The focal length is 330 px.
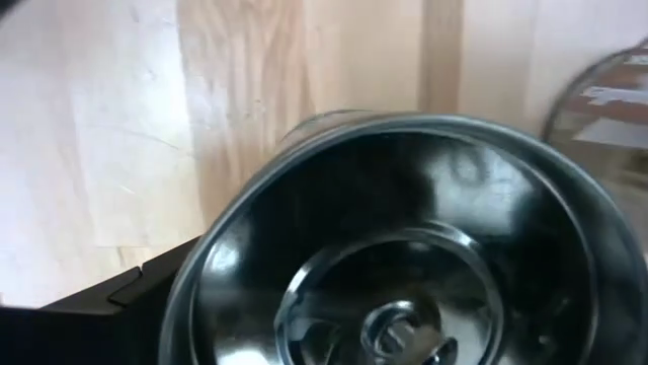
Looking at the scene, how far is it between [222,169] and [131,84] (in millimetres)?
47

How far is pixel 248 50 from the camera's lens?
4.92 inches

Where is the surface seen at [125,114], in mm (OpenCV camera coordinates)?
(-80, -28, 128)

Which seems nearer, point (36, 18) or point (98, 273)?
point (36, 18)

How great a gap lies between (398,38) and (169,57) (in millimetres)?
88

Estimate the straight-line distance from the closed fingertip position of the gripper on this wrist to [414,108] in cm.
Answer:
6.0

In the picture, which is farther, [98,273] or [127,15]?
[98,273]

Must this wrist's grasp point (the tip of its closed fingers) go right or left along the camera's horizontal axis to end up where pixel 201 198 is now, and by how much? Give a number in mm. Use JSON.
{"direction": "left", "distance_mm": 62}

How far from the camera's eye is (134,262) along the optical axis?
14.2 centimetres

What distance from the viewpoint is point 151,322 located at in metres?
0.064

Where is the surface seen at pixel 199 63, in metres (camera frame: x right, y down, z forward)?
(-0.049, -0.047, 0.125)

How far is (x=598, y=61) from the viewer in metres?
0.130

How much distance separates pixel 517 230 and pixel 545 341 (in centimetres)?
2.6

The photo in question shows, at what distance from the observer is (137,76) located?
126 mm

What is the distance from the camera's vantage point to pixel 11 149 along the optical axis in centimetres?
13.0

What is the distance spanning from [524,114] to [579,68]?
1.07 inches

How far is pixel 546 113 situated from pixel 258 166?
4.73 inches

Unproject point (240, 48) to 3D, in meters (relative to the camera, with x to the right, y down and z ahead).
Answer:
(-0.033, -0.052, 0.125)

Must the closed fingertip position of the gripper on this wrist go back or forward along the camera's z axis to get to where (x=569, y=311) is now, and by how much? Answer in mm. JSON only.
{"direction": "back", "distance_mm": 40}

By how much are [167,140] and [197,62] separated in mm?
33

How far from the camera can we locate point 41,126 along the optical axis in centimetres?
12.8

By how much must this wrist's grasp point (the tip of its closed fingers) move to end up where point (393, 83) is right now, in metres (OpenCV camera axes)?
(0.016, -0.059, 0.020)

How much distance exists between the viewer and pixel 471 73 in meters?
0.129

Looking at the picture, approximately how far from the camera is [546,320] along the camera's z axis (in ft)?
0.248
